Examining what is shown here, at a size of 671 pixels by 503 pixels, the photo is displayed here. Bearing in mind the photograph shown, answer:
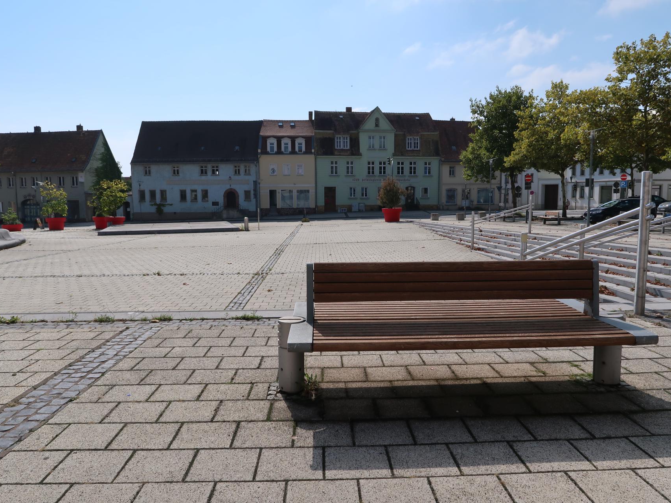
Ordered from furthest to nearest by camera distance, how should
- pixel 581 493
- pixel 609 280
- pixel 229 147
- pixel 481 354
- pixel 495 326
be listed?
pixel 229 147, pixel 609 280, pixel 481 354, pixel 495 326, pixel 581 493

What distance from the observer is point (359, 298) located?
4.01 metres

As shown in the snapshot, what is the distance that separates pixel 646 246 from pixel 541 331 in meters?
3.15

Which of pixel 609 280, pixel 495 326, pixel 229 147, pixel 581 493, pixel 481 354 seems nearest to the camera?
pixel 581 493

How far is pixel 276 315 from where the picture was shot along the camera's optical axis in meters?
6.67

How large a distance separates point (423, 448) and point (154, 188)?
56544mm

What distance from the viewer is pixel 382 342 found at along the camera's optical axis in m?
3.50

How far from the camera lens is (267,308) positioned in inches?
293

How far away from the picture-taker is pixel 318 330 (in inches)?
152

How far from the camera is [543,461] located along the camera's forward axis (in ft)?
9.73

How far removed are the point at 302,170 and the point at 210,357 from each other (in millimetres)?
52153

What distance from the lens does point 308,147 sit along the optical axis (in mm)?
56112

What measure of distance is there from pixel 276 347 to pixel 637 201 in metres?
33.0

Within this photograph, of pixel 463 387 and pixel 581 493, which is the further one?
pixel 463 387

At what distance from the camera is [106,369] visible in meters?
4.67

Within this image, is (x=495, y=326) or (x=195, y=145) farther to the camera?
(x=195, y=145)

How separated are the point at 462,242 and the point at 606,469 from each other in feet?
54.8

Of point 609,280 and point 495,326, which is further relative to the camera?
point 609,280

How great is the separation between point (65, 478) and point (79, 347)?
284 cm

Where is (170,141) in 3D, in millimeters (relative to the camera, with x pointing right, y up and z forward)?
(-17871, 11898, 56677)

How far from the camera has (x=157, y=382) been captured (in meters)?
4.32

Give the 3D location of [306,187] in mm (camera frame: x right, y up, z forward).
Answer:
(-3145, 6918, 56459)

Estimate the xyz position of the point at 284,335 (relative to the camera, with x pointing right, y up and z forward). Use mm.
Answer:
(-385, -635, 3967)
